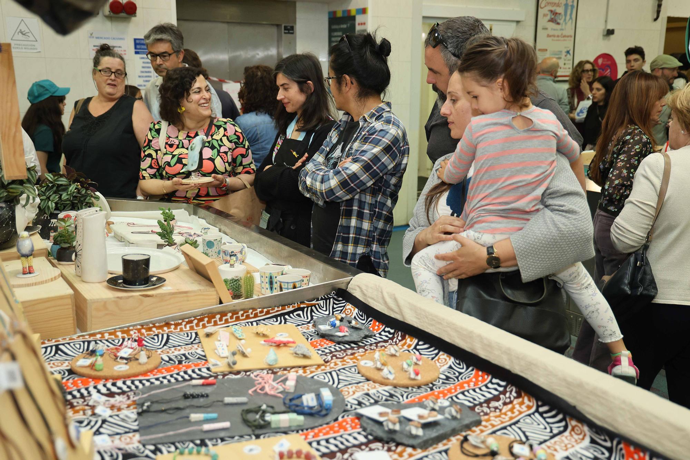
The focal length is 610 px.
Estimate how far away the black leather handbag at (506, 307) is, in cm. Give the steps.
Endpoints: (458, 282), (569, 329)
True size ≈ 36.1 cm
Size in the image = √((569 − 458)² + (329 − 282)²) = 121 px
Depth = focal length × true size / size in the image = 610 × 36.1 / 121 = 182.0 cm
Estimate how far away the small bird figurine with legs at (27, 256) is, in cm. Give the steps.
Endpoints: (22, 231), (30, 276)
True size ≈ 13.4 cm
Size in the image = √((30 − 22)² + (276 − 231)²) = 46 px
Depth = focal length × true size / size in the image = 610 × 13.4 / 46 = 177.7 cm
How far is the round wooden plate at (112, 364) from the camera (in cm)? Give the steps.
Endpoints: (70, 366), (160, 364)
True size ≈ 20.2 cm
Size in the image = √((160 − 70)² + (366 − 364)²) = 90 px
Depth = focal length × true size / size in the image = 610 × 20.2 / 90 = 136.9 cm
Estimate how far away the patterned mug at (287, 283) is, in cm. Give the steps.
Endpoints: (278, 283), (302, 279)
True size ≈ 7.5 cm
Size in the image = √((302 − 278)² + (283 − 279)²) = 24 px
Depth = focal length × true size / size in the image = 610 × 7.5 / 24 = 190.6 cm
